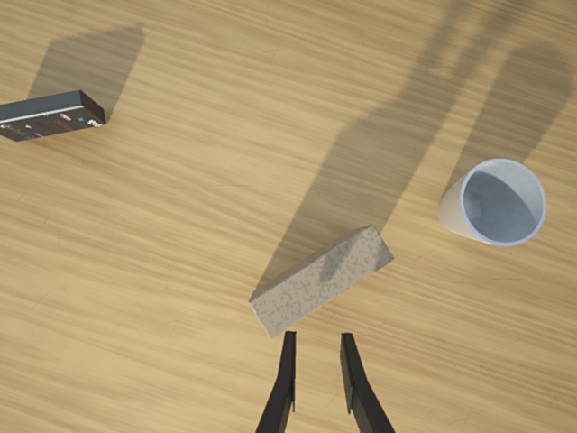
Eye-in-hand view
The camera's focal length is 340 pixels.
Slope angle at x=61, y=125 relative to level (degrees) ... 90
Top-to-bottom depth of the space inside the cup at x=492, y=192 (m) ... 0.044
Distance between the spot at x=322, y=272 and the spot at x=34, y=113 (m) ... 0.197
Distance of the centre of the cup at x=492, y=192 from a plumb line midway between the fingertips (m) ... 0.131
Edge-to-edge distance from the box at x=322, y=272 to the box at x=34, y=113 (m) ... 0.154
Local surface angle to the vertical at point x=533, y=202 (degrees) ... 9
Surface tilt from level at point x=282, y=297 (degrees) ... 0
